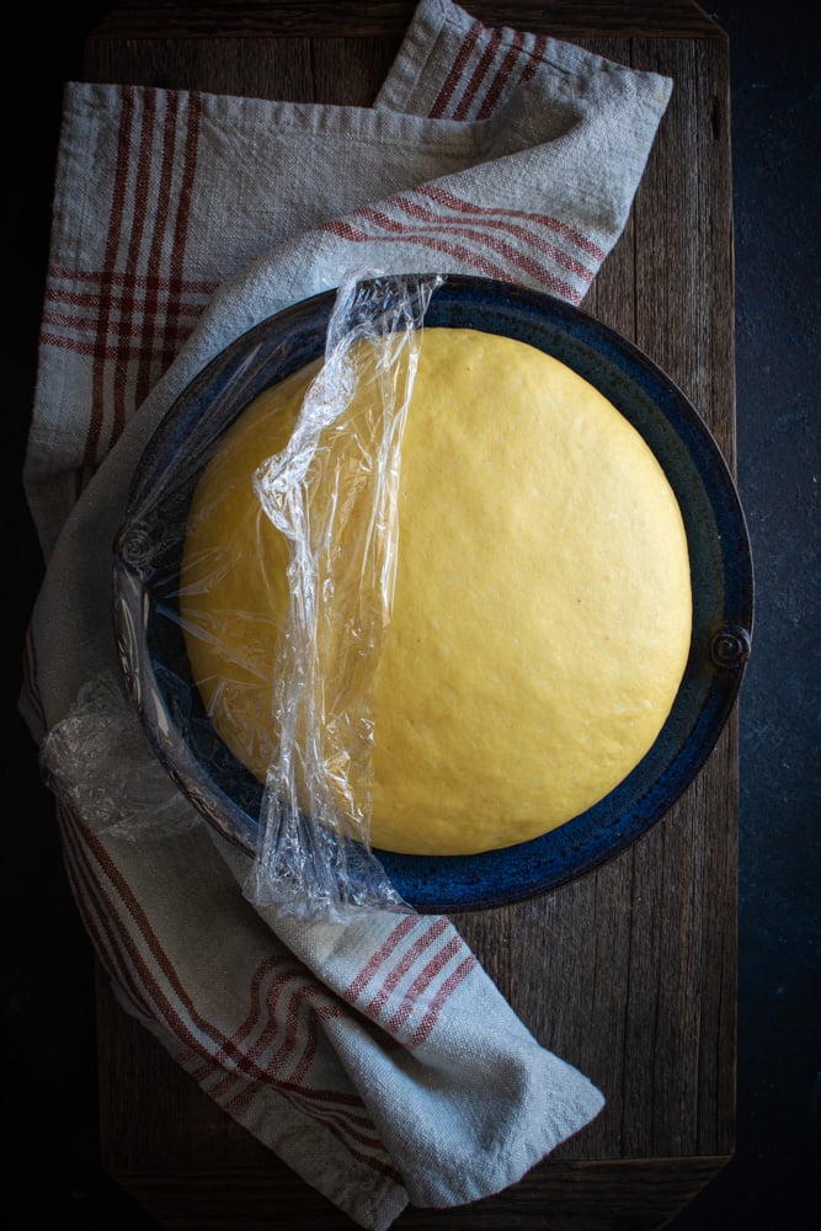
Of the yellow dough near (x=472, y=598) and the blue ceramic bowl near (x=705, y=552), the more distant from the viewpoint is the blue ceramic bowl.
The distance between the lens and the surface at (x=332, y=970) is 65.4 centimetres.
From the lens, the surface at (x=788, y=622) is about 88.1 centimetres away.
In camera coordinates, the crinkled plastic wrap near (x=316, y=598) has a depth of 54.7 centimetres.
